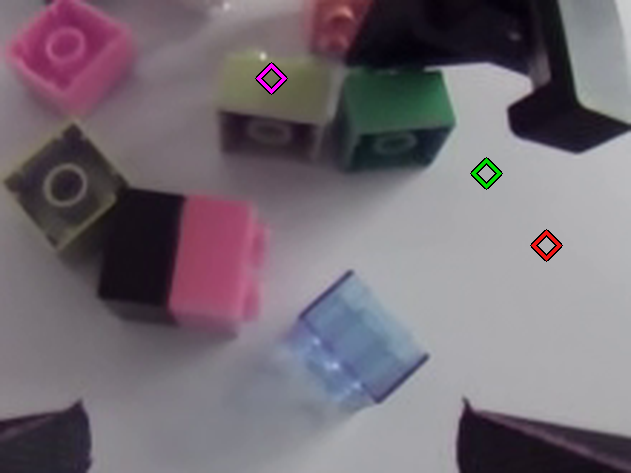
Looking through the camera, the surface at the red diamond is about 21.2 cm away.
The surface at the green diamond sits 21.7 cm from the camera.
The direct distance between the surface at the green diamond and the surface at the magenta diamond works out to 8.2 cm.
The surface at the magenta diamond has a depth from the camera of 18.5 cm.
